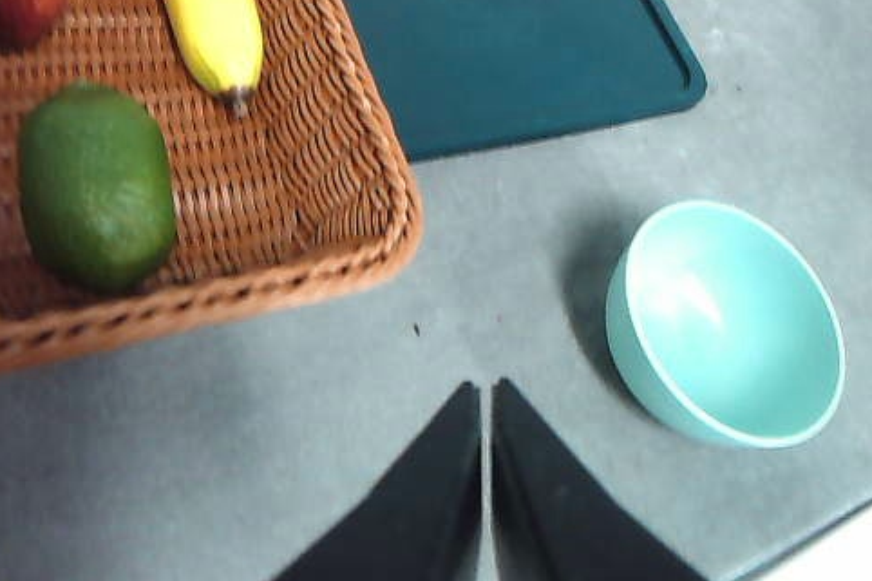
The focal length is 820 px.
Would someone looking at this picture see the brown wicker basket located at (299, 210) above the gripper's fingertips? Yes.
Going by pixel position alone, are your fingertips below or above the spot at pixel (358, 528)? The fingertips appear above the spot at pixel (358, 528) in the camera image.
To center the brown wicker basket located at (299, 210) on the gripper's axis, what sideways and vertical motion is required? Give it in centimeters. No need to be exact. You'd move 9 centimeters to the left and 6 centimeters down.
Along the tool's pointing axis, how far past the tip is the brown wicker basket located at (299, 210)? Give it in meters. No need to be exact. Something like 0.24 meters.
